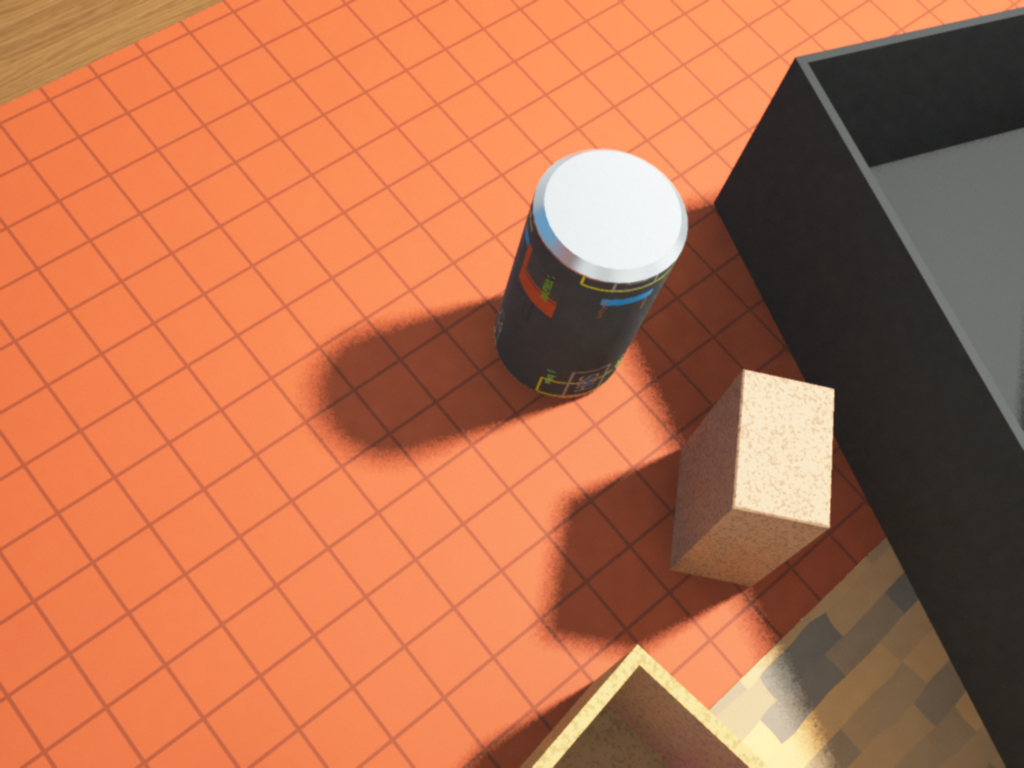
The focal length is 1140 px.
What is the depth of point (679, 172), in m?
0.636
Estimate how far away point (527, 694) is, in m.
0.501
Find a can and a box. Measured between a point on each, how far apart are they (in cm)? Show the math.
Can: pixel (587, 270), depth ≈ 45.7 cm
Box: pixel (754, 479), depth ≈ 46.0 cm
Difference in the image plane ≈ 10.8 cm
Depth difference = 46.0 - 45.7 = 0.3 cm
Straight-line distance = sqrt(difference in the image plane^2 + depth difference^2) = sqrt(10.8^2 + 0.3^2) = 10.8 cm
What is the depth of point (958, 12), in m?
0.725
